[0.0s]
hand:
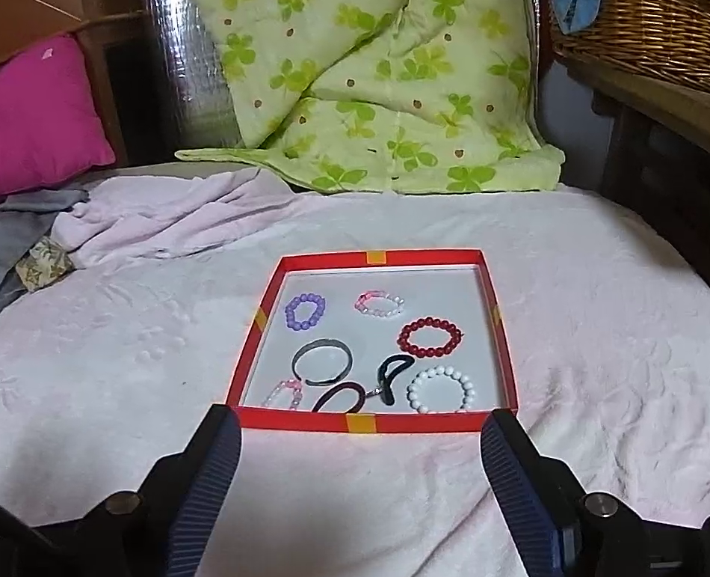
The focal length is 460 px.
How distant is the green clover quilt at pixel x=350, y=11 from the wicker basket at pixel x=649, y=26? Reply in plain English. Close to 632 mm.
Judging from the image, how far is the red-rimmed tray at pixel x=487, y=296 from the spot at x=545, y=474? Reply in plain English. About 463 mm, straight-line.
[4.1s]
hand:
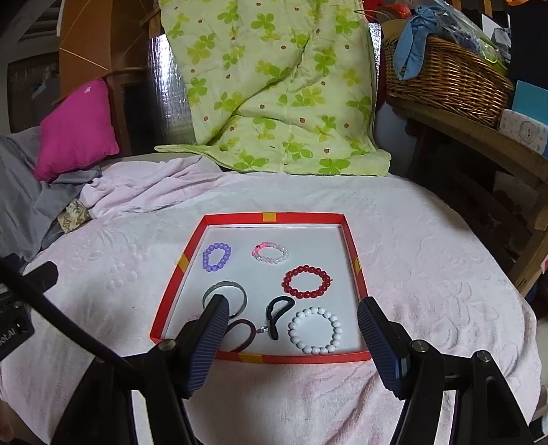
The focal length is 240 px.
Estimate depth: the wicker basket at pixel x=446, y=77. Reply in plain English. 418 mm from the camera.
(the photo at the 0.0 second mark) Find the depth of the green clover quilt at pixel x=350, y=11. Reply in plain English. I'd estimate 897 mm.
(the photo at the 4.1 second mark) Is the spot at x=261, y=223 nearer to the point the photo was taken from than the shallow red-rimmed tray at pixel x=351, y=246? no
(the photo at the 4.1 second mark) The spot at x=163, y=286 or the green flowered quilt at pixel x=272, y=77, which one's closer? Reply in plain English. The spot at x=163, y=286 is closer to the camera.
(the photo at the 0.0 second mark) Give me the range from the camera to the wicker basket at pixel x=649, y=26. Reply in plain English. 563 mm from the camera.
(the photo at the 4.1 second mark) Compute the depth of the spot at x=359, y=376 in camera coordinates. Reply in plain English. Roughly 209 mm from the viewpoint.
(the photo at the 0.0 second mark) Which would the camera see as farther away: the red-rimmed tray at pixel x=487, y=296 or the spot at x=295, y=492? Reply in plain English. That's the red-rimmed tray at pixel x=487, y=296.
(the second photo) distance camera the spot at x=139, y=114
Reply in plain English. Maybe 885 mm.
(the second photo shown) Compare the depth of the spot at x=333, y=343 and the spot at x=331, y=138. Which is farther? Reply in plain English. The spot at x=331, y=138, I'd say.
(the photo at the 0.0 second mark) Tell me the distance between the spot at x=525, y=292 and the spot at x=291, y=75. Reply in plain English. roughly 737 mm
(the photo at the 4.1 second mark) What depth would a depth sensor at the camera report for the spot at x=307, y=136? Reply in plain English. 788 mm or so.
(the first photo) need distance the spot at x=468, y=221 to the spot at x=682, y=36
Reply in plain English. They're about 522 mm apart.
